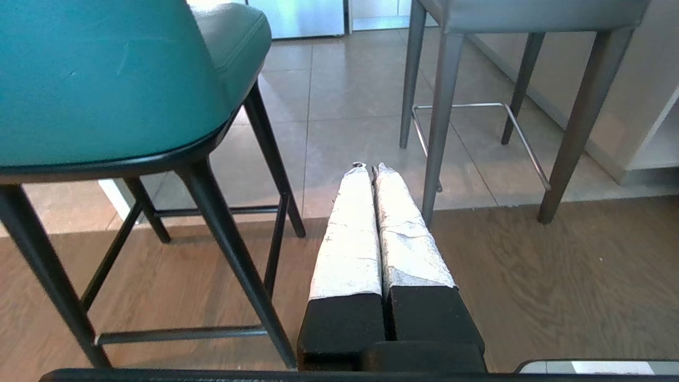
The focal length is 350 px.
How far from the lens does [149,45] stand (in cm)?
29.2

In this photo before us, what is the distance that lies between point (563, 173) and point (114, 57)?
95.8 centimetres

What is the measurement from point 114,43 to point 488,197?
3.386 feet

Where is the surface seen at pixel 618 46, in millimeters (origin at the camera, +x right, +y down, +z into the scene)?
(552, -294, 675)

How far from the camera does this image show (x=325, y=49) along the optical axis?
84.58 inches

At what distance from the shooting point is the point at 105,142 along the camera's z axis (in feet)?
1.106

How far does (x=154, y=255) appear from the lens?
959 mm

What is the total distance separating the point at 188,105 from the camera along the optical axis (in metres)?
0.351

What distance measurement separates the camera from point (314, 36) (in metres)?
2.335

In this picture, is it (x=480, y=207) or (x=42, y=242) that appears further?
(x=480, y=207)

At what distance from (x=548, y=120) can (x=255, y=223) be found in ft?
3.992

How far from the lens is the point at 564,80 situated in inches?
48.42

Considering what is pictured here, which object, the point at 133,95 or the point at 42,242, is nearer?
the point at 133,95

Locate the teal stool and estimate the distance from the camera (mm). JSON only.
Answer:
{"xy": [105, 79], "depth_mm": 292}

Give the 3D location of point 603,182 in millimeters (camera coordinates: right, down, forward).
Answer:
(848, -40, 1097)

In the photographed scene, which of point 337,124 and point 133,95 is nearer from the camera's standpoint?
point 133,95

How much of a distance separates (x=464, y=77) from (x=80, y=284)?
5.844 feet

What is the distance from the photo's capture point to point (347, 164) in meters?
1.245
